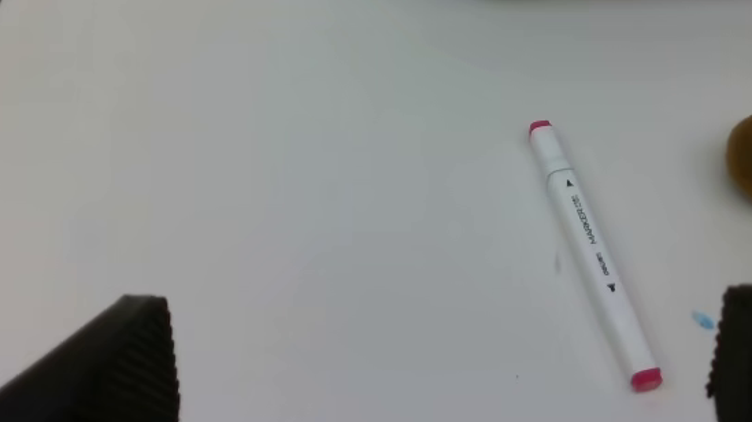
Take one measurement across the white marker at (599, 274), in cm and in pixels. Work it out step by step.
Physical size ≈ 15.4 cm
Edges: (534, 122), (649, 391)
Size in the image = sqrt((649 - 534)^2 + (391 - 122)^2) = 293 px
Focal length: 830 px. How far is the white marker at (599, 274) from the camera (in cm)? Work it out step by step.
Distance = focal length * physical size / size in the image = 830 * 15.4 / 293 = 43.6 cm
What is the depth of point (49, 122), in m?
0.482
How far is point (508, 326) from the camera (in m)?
0.393
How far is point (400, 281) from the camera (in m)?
0.410
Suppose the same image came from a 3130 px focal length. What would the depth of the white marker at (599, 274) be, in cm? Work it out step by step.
Distance = focal length * physical size / size in the image = 3130 * 15.4 / 293 = 164.5 cm
